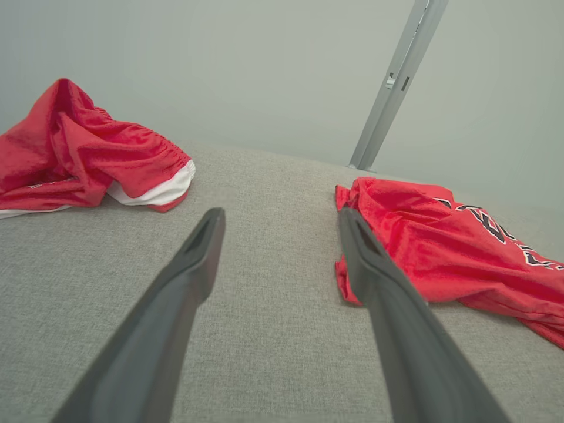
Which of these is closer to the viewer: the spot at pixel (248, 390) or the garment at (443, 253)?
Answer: spot at pixel (248, 390)
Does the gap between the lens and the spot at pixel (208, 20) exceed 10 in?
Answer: yes
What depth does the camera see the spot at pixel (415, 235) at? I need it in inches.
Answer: 11.6
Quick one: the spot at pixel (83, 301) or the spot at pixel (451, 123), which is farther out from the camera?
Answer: spot at pixel (451, 123)
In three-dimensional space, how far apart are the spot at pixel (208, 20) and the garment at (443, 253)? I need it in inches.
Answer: 24.9
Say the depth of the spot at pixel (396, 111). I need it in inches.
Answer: 29.8
